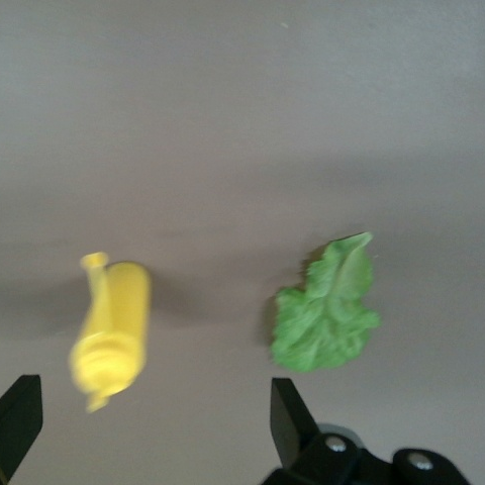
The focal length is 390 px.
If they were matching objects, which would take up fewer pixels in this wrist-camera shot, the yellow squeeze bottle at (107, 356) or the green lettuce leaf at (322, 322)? the green lettuce leaf
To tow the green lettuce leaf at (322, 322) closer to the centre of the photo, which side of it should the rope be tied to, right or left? left
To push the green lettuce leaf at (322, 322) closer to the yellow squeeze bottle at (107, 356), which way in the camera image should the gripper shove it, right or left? left
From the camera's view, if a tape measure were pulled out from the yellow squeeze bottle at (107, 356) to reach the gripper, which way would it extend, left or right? right
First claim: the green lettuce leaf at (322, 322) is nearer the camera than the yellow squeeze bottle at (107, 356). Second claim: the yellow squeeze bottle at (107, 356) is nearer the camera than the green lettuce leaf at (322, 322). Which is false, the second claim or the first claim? the first claim
